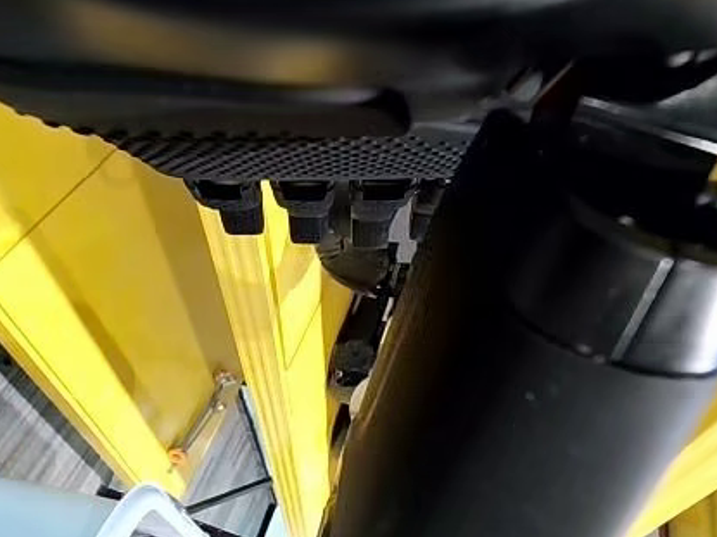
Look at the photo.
Out of the spot at pixel (x=144, y=101) and the spot at pixel (x=11, y=511), which is closer in? The spot at pixel (x=144, y=101)
Please determine how far apart the spot at pixel (x=11, y=511) and the spot at pixel (x=598, y=140) are. 25 inches
Depth of the spot at pixel (x=25, y=265) from the viewer? 25 inches
How far back from the lens is the spot at pixel (x=234, y=30)? 2 inches
how far is the spot at pixel (x=25, y=265) from the spot at pixel (x=144, y=101) in real life 28 inches
What depth would a depth sensor at the camera report for the spot at pixel (x=598, y=140)? 2 inches
In this photo, does the spot at pixel (x=572, y=277) lie less than 4.3 inches from the point the shot was taken from? Write 1 for yes and 0 for no. 1
is the spot at pixel (x=215, y=109) closer than 6 inches to the camera
Write 1 for yes and 0 for no. 1
